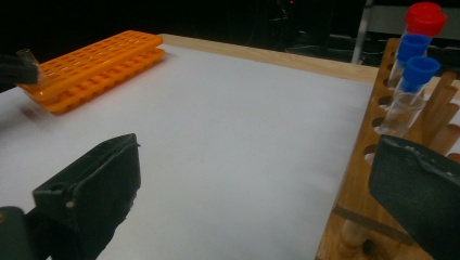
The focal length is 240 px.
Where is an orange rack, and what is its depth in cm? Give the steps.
Pixel: (85, 73)
Edges: (33, 98), (157, 36)
Span in the image = √((157 − 33)² + (98 − 36)²) = 139 px
Physical span ≈ 23.8 cm
Distance from the camera = focal length × physical span ÷ span in the image = 240 × 23.8 ÷ 139 = 41.1 cm
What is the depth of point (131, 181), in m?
0.080
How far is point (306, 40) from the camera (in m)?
2.009
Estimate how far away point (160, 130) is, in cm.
31.9
